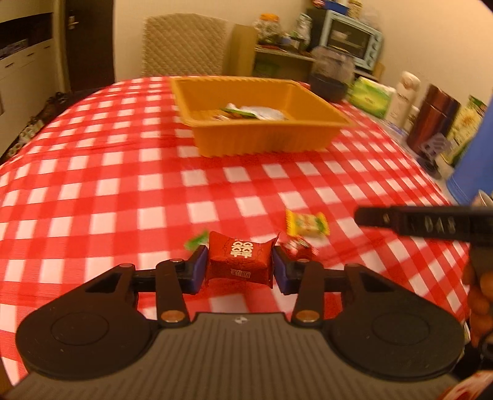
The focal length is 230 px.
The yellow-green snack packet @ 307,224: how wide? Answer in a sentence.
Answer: Side to side, the width of the yellow-green snack packet @ 307,224 is about 2.6 cm.
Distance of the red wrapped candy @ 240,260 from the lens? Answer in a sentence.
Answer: Relative to the camera, the red wrapped candy @ 240,260 sits at a depth of 13.4 cm.
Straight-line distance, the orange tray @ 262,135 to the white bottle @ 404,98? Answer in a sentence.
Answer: The distance separating the orange tray @ 262,135 and the white bottle @ 404,98 is roughly 50.7 cm.
